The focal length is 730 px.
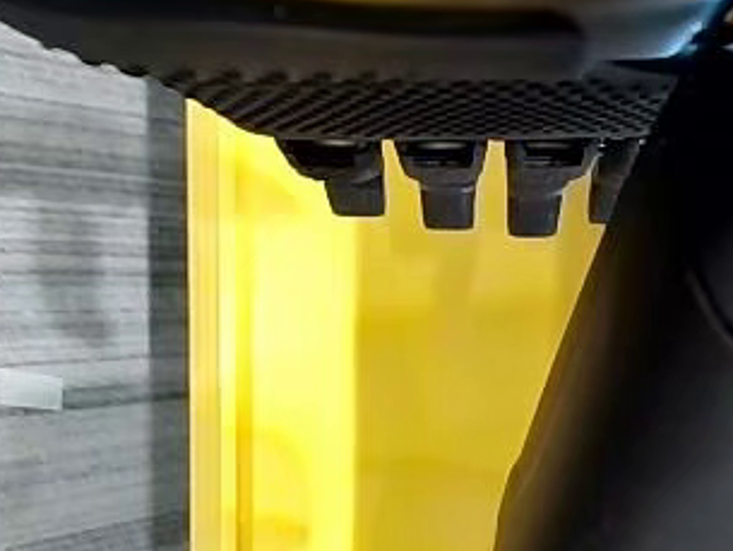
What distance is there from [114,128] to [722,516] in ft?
2.085

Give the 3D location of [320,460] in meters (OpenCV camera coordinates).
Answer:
(-0.029, 0.127, 0.510)

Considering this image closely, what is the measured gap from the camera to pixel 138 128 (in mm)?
644

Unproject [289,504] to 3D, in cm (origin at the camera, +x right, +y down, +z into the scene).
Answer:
(-4.9, 15.2, 50.0)

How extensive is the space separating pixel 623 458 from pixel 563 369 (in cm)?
1.2

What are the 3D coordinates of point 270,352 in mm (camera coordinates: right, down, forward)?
(-60, 51, 493)

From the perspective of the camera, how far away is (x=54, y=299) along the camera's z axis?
0.615 metres

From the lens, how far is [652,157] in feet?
0.209

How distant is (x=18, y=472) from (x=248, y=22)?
2.030 ft

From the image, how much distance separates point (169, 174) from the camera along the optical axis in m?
0.656

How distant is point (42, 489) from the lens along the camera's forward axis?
0.613 metres

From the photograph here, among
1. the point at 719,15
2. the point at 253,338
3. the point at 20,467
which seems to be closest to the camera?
the point at 719,15

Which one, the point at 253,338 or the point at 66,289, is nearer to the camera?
the point at 253,338

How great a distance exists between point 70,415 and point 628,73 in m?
0.619

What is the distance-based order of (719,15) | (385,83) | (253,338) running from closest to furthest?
1. (719,15)
2. (385,83)
3. (253,338)

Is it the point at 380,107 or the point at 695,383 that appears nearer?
the point at 695,383

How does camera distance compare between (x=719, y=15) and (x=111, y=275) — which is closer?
(x=719, y=15)

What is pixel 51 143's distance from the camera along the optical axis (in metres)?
0.617

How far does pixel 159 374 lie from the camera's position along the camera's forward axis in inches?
25.79

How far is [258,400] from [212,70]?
1.411ft

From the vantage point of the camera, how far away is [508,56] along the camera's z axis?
0.213 ft

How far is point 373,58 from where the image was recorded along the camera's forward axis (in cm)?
6.9

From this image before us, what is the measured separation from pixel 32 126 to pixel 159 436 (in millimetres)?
265
